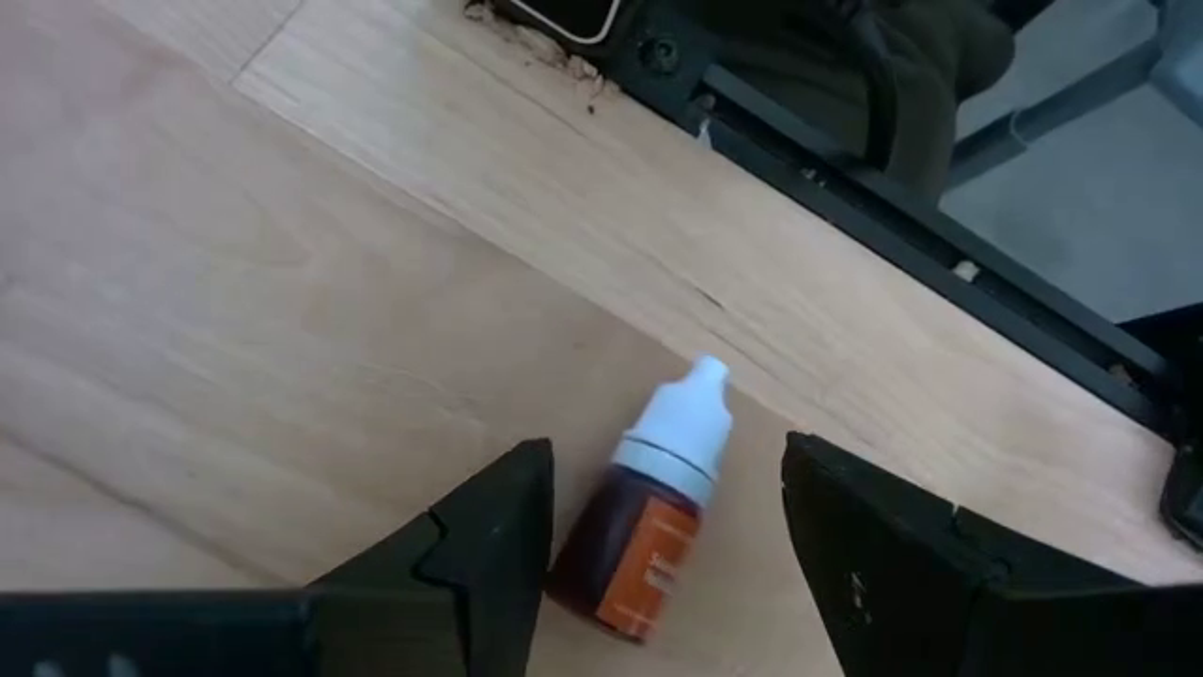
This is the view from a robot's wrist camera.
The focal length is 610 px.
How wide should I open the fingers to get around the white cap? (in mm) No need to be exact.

16

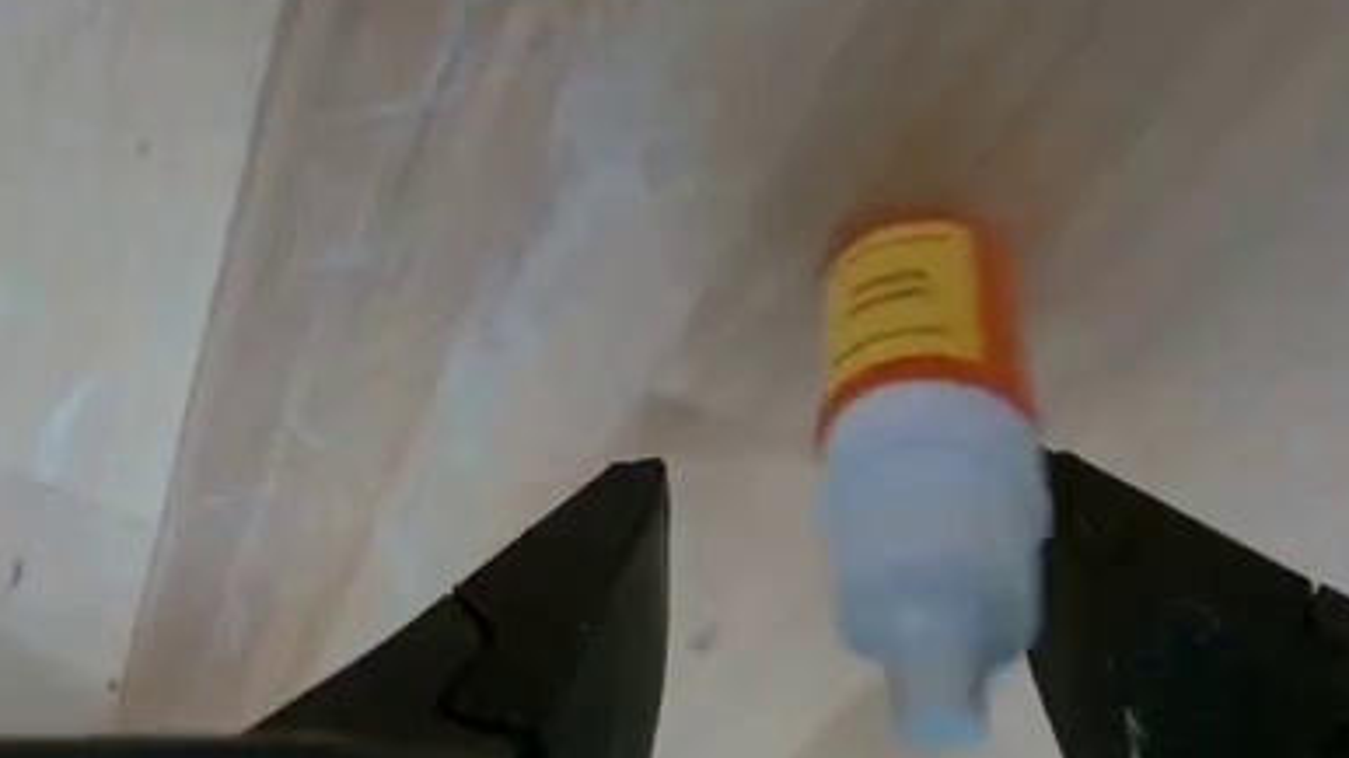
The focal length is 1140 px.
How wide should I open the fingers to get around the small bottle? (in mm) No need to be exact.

18

